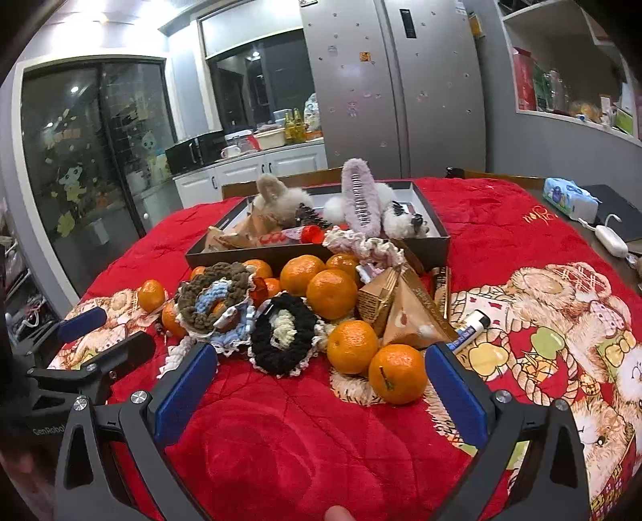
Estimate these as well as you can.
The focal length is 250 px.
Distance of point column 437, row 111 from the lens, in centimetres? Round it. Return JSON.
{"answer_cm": 94}
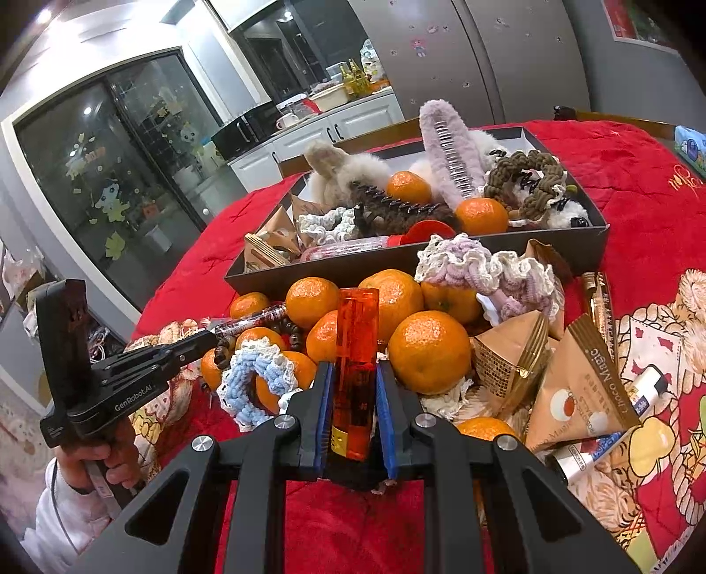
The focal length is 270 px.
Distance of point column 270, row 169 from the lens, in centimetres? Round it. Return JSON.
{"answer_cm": 171}
